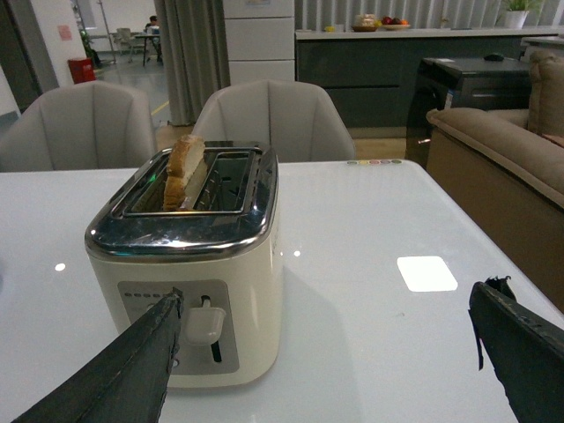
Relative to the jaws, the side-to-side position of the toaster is 0.057 m to the left.
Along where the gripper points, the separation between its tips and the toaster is 0.128 m.
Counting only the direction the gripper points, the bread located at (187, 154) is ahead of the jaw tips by 0.239 m.
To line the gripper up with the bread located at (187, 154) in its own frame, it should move 0.099 m to the left and 0.046 m down.
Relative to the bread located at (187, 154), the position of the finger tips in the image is lower.
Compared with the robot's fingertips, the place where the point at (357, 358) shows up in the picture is lower.
